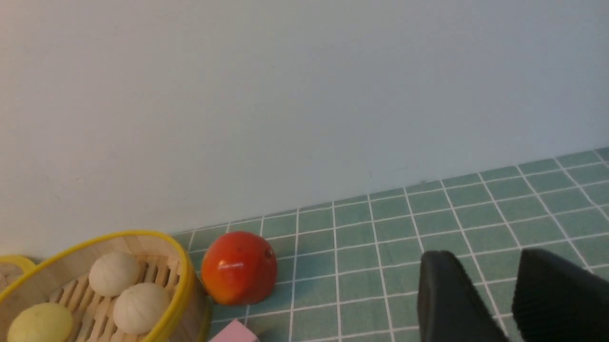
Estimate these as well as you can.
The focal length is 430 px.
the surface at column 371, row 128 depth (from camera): 21 in
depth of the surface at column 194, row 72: 19 in
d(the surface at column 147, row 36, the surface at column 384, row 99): 11 in
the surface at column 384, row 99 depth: 20 in
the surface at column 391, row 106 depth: 20 in
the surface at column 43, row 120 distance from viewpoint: 21 in
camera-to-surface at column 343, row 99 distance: 20 in
